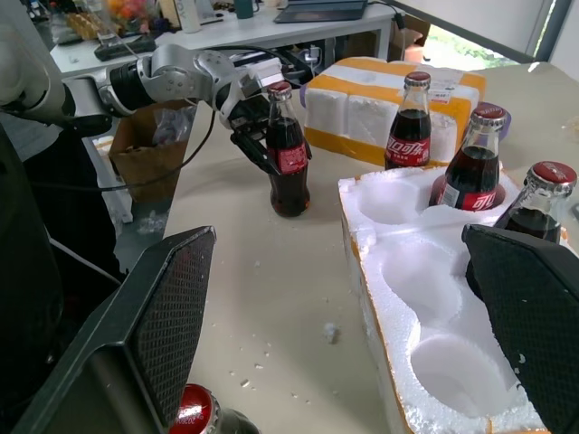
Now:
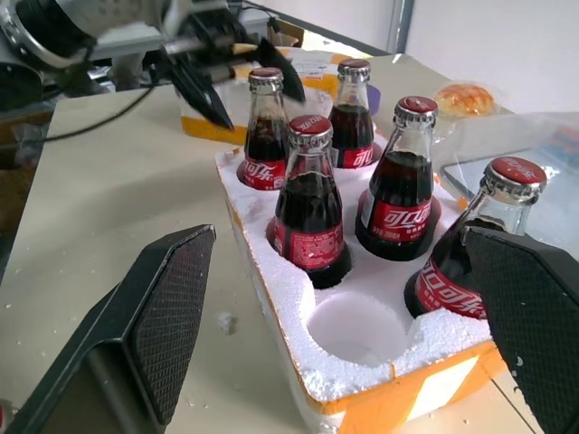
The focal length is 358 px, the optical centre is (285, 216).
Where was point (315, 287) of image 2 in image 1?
[421, 326]
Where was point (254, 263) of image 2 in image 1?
[368, 293]
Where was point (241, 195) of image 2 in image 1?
[361, 227]
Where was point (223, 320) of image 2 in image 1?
[328, 330]
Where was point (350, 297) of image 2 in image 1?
[453, 340]
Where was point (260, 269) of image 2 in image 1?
[373, 301]
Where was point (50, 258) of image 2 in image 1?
hidden
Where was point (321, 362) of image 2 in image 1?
[422, 400]
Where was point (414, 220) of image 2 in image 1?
hidden
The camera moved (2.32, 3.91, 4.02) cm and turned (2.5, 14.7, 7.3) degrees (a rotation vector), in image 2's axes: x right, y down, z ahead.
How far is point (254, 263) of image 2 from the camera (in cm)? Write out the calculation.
In image 1: (368, 293)
Lens distortion: small
Corrected for the turn = (368, 293) rotated by (-2.5, -14.7, -7.3) degrees = (285, 302)
Shift in y = 302 − 263 = 39 px
Pixels from centre = 302 − 216 = 86 px
Depth = (focal length × move down − pixels from centre × move ahead) ÷ shift = (358 × 3.91 − 86 × 4.02) ÷ 39 = (1399.78 − 345.72) ÷ 39 = 1054.06 ÷ 39 = 27.0 cm
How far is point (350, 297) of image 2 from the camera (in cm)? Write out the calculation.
In image 1: (453, 340)
Lens distortion: small
Corrected for the turn = (453, 340) rotated by (-2.5, -14.7, -7.3) degrees = (367, 331)
Shift in y = 331 − 297 = 34 px
Pixels from centre = 331 − 216 = 115 px
Depth = (focal length × move down − pixels from centre × move ahead) ÷ shift = (358 × 3.91 − 115 × 4.02) ÷ 34 = (1399.78 − 462.3) ÷ 34 = 937.48 ÷ 34 = 27.6 cm
